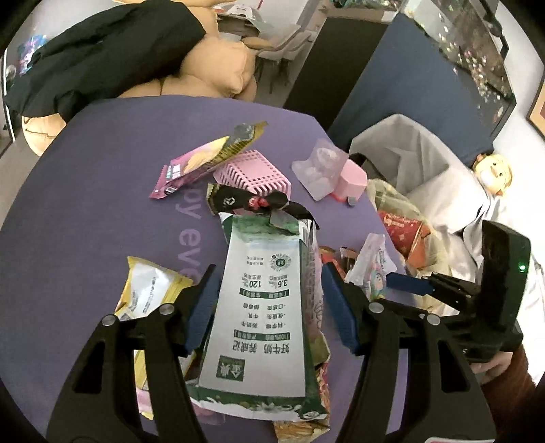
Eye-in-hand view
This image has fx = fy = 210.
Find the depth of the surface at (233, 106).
364mm
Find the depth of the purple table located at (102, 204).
164mm
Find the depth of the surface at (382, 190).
401mm
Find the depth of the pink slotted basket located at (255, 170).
203mm
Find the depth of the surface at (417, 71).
359mm
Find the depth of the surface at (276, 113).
395mm
